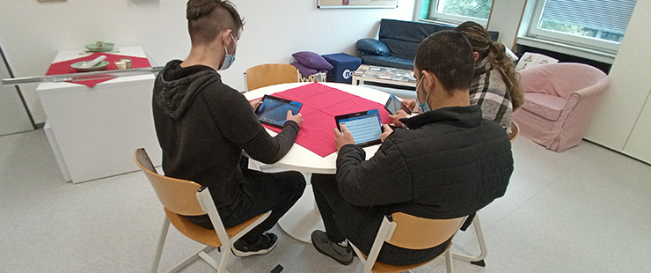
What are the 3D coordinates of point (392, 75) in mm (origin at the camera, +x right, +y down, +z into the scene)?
(780, -708, 3801)

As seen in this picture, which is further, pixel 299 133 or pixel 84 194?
pixel 84 194

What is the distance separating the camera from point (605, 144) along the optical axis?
303cm

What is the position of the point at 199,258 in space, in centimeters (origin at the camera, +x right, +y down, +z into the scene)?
(-66, 64, 172)

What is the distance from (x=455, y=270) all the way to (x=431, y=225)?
0.92 m

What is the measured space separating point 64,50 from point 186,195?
2674mm

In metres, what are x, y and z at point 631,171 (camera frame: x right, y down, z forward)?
(2.51, 0.29, 2.70)

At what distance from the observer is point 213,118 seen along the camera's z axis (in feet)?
3.59

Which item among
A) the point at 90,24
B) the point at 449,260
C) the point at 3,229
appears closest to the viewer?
the point at 449,260

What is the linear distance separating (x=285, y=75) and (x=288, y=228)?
3.88ft

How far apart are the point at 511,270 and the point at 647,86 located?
2199 mm

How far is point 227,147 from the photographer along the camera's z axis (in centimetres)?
118

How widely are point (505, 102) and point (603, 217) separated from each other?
4.55 ft

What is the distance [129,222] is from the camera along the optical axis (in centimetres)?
195

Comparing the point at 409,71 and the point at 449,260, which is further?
the point at 409,71

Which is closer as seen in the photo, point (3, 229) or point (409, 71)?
point (3, 229)

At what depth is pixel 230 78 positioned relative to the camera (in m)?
3.80

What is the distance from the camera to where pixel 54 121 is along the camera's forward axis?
2.06m

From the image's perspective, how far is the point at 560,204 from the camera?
2.26 metres

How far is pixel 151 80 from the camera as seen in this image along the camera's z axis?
226cm

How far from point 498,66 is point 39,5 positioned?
337 centimetres

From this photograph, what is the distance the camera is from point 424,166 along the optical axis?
0.93 metres

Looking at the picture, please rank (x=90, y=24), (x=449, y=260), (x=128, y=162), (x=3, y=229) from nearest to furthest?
1. (x=449, y=260)
2. (x=3, y=229)
3. (x=128, y=162)
4. (x=90, y=24)
